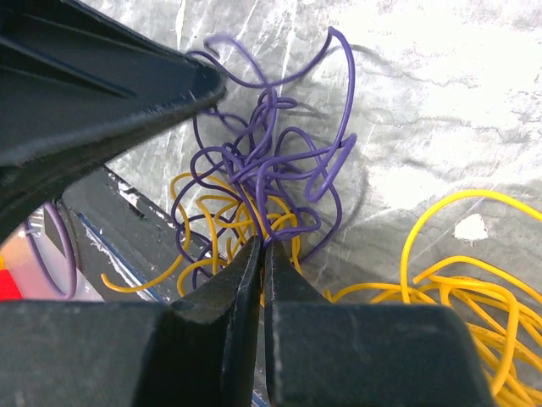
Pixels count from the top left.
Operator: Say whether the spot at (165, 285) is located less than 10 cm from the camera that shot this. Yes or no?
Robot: No.
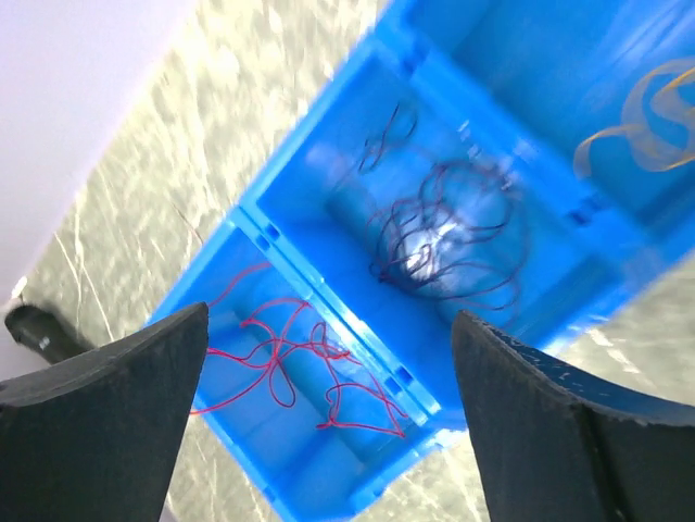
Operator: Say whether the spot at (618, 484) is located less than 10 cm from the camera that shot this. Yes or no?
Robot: Yes.
